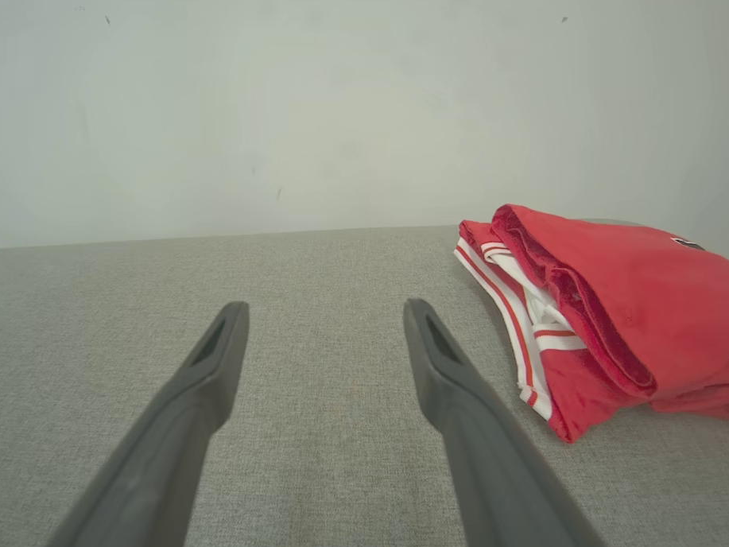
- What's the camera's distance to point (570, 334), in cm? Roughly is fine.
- approximately 23 cm
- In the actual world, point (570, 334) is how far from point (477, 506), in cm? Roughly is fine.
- approximately 19 cm
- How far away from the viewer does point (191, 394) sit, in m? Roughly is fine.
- approximately 0.07 m
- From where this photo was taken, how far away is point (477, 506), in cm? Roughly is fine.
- approximately 7 cm
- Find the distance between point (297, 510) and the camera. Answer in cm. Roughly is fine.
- approximately 18 cm
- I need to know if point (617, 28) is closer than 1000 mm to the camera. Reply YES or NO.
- YES
